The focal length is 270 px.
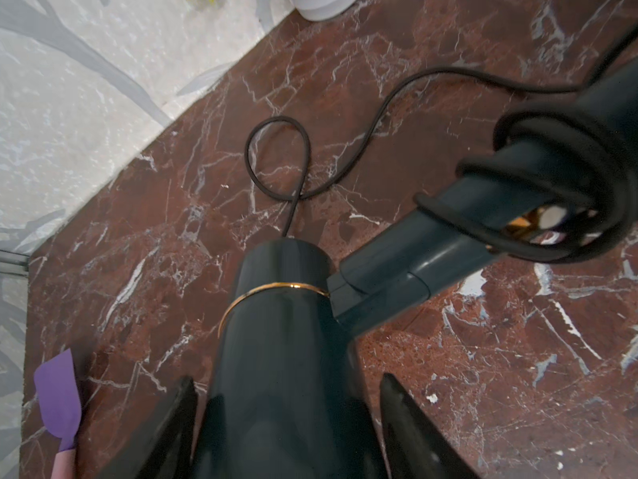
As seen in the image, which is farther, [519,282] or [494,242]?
[519,282]

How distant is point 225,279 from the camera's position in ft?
0.885

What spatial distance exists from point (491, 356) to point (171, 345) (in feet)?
0.927

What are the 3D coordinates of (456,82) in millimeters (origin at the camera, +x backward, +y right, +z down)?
(-243, 117, -127)

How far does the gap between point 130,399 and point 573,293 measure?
0.392 metres

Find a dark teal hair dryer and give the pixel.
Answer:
(280, 332)

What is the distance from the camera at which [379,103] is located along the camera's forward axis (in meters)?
0.264

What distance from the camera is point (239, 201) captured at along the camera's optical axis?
29.1 centimetres

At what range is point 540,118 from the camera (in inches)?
3.76

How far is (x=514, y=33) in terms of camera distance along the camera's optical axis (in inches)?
9.38

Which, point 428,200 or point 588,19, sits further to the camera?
point 588,19

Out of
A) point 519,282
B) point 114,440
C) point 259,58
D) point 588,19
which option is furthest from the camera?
point 259,58

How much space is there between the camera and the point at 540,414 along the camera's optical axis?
0.561 feet

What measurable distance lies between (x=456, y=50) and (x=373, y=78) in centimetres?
7.2

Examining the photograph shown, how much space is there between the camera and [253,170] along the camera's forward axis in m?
0.296

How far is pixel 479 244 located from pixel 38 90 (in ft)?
1.587

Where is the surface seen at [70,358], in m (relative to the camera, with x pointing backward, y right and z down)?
(-0.285, -0.290, 0.130)

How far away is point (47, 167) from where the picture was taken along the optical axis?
0.365 meters
